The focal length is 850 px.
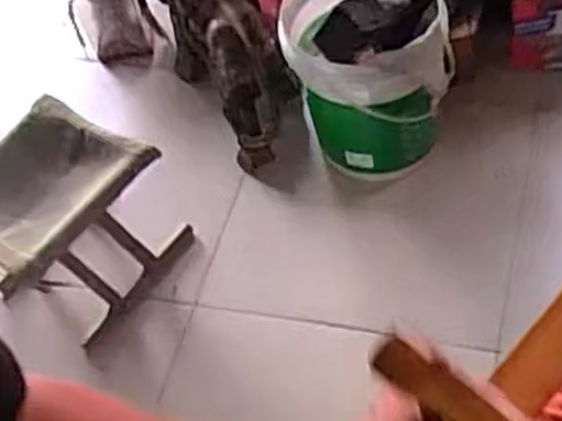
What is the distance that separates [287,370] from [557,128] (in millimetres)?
784

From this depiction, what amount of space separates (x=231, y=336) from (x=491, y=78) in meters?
0.781

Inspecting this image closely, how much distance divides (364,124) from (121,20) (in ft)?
2.121

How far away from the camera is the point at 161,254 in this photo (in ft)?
5.715

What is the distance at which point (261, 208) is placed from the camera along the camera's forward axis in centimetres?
177.6

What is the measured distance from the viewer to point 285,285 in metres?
1.682

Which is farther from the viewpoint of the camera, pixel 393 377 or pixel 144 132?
pixel 144 132

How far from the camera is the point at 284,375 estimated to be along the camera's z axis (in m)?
1.614

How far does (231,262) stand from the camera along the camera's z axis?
1713mm

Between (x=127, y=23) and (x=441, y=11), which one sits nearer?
(x=441, y=11)

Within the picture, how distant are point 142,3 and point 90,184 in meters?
0.595

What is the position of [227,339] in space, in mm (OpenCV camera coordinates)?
(-100, 246, 1653)

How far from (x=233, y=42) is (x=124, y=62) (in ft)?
1.159

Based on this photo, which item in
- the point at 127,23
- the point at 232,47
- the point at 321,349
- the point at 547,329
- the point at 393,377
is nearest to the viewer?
the point at 393,377

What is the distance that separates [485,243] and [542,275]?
14.0 centimetres

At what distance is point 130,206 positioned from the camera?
1.788 meters

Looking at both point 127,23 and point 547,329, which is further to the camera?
point 127,23

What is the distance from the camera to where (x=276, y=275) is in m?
1.693

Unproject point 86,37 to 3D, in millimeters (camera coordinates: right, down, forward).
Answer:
(-427, -385, 1985)

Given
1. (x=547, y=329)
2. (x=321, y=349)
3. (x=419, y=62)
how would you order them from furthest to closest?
(x=321, y=349) > (x=419, y=62) > (x=547, y=329)

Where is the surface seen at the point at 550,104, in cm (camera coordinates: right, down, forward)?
(58.9, -23.3, 179.8)

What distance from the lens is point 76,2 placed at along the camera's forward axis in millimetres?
1970

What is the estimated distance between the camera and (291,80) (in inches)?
71.13
